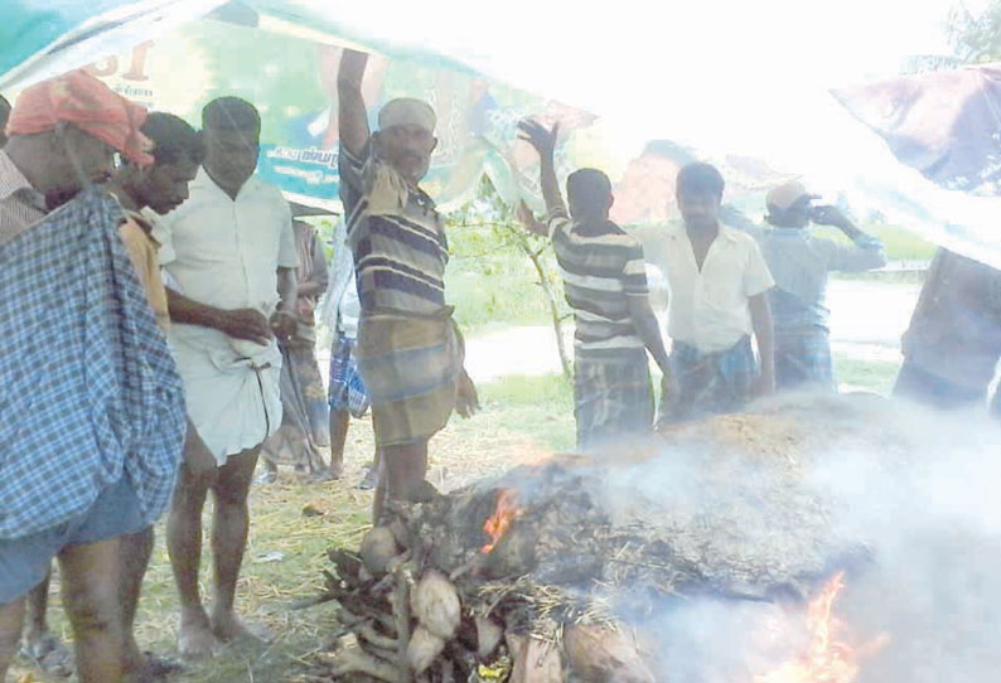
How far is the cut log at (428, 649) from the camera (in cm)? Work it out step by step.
Edge pixels: (436, 635), (414, 672)
Physical span ≈ 13.9 cm
Apparent span = √((436 - 414)² + (672 - 635)²) = 43 px
Focal length ≈ 930 px
Distance from the camera = focal length × physical span / apparent span = 930 × 13.9 / 43 = 300.6 cm
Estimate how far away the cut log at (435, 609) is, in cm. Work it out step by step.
Edge pixels: (436, 571), (436, 635)
Physical span ≈ 20.5 cm
Apparent span = 635 - 571 = 64 px
Distance from the camera = focal length × physical span / apparent span = 930 × 20.5 / 64 = 297.9 cm
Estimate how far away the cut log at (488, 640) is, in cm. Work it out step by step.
Edge pixels: (485, 617), (489, 657)
Physical span ≈ 12.7 cm
Apparent span = √((489 - 485)² + (657 - 617)²) = 40 px
Distance from the camera = focal length × physical span / apparent span = 930 × 12.7 / 40 = 295.3 cm
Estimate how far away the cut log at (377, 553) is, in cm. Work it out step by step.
Edge pixels: (379, 526), (379, 574)
Physical span ≈ 17.4 cm
Apparent span = 574 - 526 = 48 px
Distance from the camera = focal length × physical span / apparent span = 930 × 17.4 / 48 = 337.1 cm
